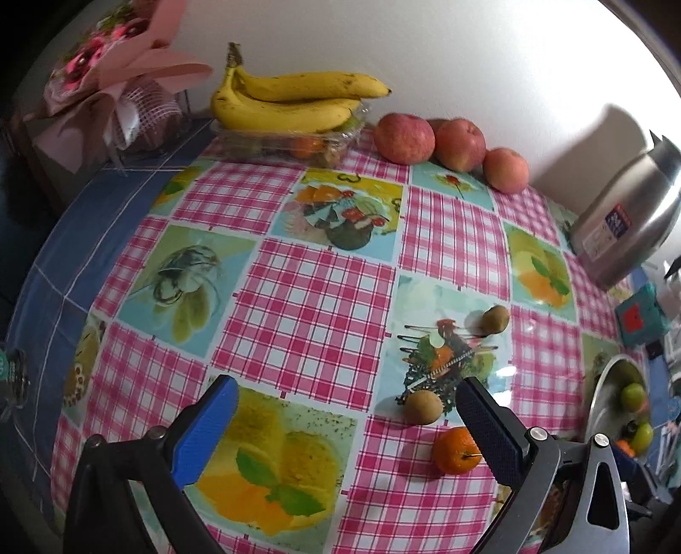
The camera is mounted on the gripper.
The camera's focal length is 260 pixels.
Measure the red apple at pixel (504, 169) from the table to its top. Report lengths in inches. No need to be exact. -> about 2 inches
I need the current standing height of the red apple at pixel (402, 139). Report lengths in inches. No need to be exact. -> about 2 inches
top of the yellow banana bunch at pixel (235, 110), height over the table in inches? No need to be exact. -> about 4 inches
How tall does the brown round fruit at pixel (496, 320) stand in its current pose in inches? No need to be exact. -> about 1 inch
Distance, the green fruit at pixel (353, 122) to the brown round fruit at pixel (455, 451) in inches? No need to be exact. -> about 13 inches
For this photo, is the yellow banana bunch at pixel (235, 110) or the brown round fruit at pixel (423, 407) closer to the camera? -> the brown round fruit
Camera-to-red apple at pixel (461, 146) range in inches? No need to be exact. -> about 11 inches
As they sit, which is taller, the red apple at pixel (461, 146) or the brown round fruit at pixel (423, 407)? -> the red apple
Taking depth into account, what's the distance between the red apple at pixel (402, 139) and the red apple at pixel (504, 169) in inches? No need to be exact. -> about 6 inches
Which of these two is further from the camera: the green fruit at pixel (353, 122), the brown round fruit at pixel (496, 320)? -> the green fruit
